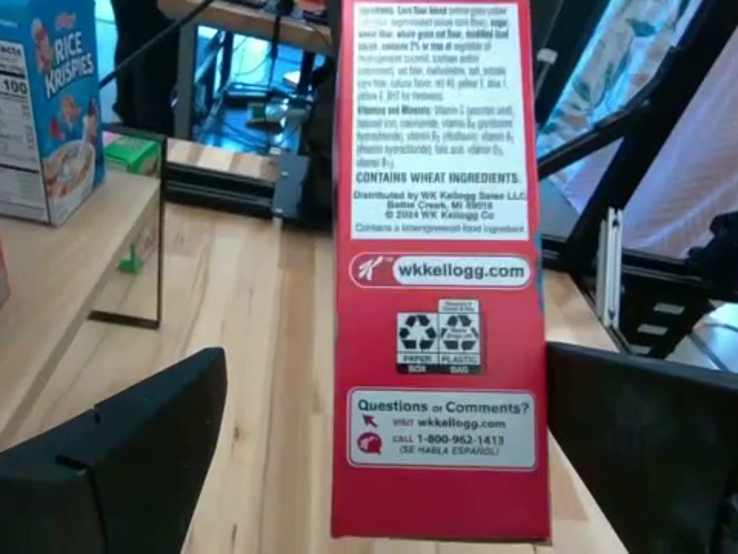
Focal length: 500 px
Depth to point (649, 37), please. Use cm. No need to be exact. 343
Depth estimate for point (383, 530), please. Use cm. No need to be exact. 10
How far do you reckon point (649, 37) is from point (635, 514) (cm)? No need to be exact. 413
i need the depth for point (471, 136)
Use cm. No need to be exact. 11
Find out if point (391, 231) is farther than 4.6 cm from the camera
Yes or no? yes
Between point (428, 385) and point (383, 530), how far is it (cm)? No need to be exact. 3
